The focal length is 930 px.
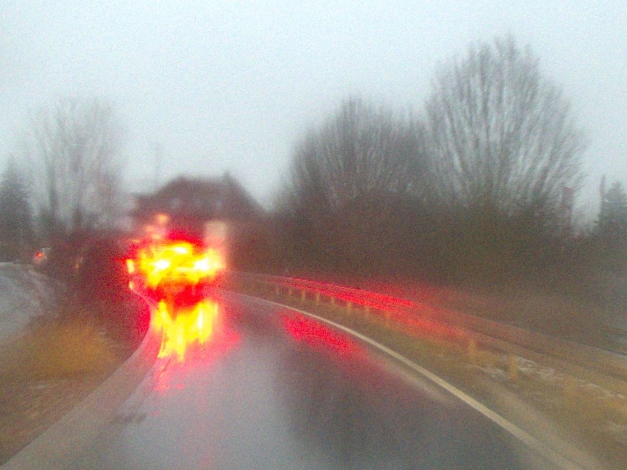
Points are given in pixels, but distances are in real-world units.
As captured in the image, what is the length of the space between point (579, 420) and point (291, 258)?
34.2 m

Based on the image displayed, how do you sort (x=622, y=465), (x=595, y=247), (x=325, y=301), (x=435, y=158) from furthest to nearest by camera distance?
(x=595, y=247) → (x=325, y=301) → (x=435, y=158) → (x=622, y=465)

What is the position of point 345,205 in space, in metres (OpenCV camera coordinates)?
(1.18, -1.00, 33.82)

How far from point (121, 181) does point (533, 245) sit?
476 inches

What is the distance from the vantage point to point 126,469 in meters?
6.79

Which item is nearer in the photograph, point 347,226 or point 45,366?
point 45,366

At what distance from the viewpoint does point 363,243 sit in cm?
3512

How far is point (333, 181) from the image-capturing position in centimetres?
3381

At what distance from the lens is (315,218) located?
34.5 meters

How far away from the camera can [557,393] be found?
10658mm

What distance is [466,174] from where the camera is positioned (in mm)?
22702

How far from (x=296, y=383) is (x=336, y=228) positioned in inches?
224

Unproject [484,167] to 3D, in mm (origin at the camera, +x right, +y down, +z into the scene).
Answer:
(4130, -1555, 22251)

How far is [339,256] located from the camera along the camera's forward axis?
35.1m

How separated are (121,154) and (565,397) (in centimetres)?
740

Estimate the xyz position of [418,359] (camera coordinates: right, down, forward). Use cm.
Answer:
(153, 173, 1336)

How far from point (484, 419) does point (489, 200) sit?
14334 mm

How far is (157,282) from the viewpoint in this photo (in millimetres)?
35098

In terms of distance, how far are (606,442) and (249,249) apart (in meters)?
35.6

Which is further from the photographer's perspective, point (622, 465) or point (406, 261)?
point (406, 261)

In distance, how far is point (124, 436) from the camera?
818 cm

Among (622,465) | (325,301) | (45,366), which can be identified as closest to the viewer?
(622,465)

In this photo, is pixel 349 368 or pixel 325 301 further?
pixel 349 368
